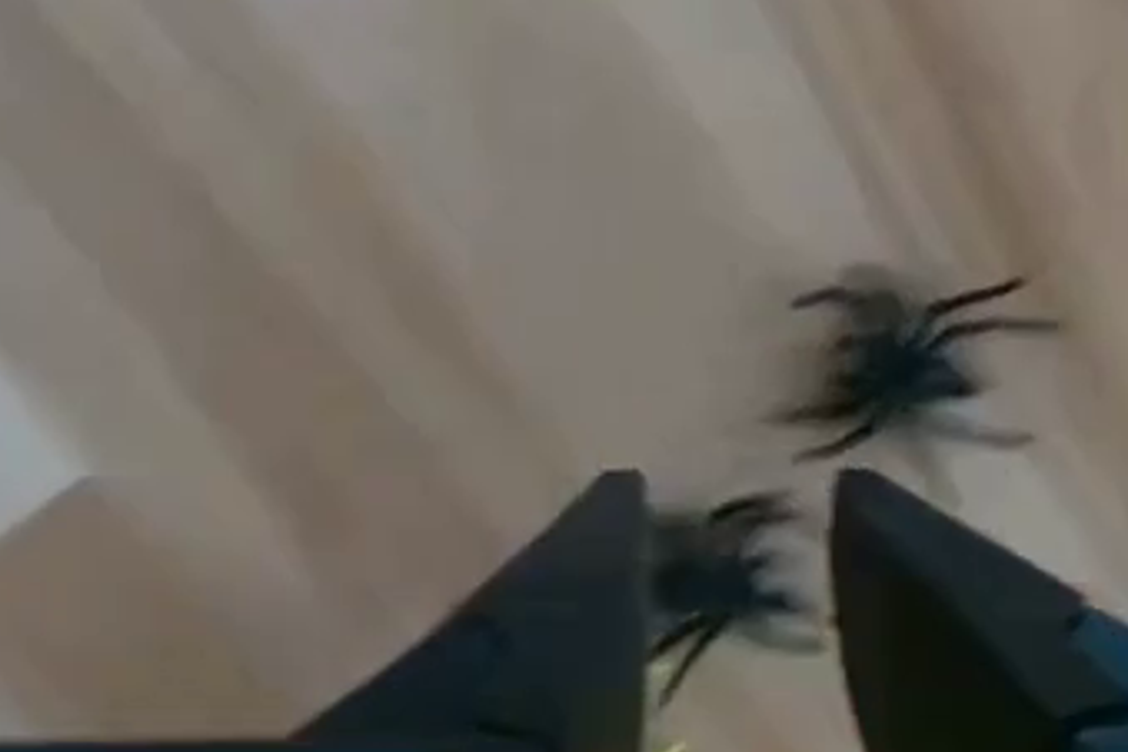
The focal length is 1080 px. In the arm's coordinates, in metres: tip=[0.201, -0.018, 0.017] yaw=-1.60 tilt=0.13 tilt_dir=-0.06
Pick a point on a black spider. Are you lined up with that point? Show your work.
Black spider: pixel (893, 374)
Going straight down, the gripper lands at: (735, 419)
Error right in the image ≈ 0.021 m
Error up in the image ≈ 0.006 m
Image right, in the arm's axes = (cos(yaw), sin(yaw)) = (cos(-1.60), sin(-1.60)) = (-0.029, -1.000)
Image up, in the arm's axes = (-sin(yaw), cos(yaw)) = (1.000, -0.029)
Move = error right × image right + error up × image up = 0.021 × (-0.029, -1.000) + 0.006 × (1.000, -0.029) = (0.005, -0.021) m
Target = tip + move = (0.201, -0.018) + (0.005, -0.021) = (0.206, -0.039) m
Distance to move = √(0.005² + (-0.021)²) = 0.022 m
Lined up (within 0.02 m)? 0.022 ≥ 0.02, so no
